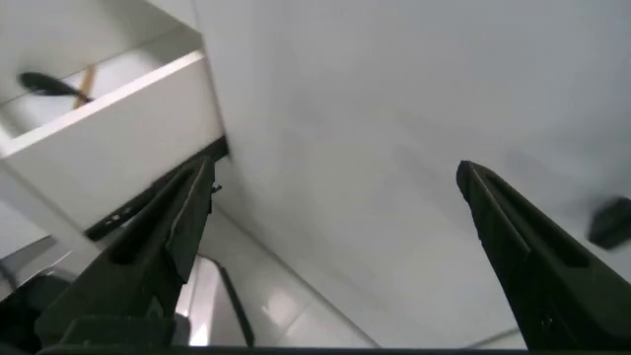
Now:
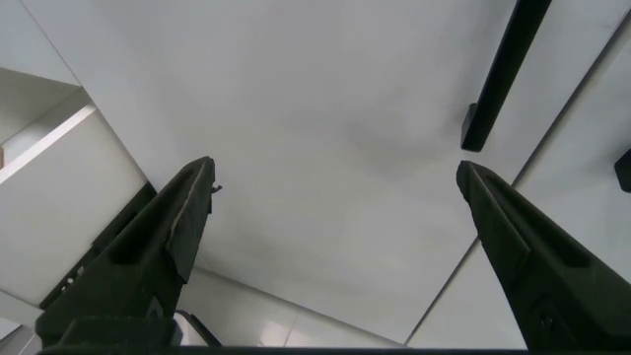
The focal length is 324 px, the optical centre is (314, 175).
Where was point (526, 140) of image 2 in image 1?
out of view
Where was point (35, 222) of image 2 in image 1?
[125, 143]
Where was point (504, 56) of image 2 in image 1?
out of view
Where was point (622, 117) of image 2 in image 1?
out of view
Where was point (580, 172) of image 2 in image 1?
out of view
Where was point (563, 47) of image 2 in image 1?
out of view
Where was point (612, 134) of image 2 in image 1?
out of view
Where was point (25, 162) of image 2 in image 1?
[133, 89]
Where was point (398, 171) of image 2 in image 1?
hidden
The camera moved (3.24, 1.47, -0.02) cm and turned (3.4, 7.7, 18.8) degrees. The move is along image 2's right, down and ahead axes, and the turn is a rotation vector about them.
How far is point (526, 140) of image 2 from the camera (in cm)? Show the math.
In image 1: out of view, so can't triangulate
Depth ≈ 18.1 cm
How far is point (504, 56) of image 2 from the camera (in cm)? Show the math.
In image 1: out of view, so can't triangulate
Depth ≈ 13.2 cm
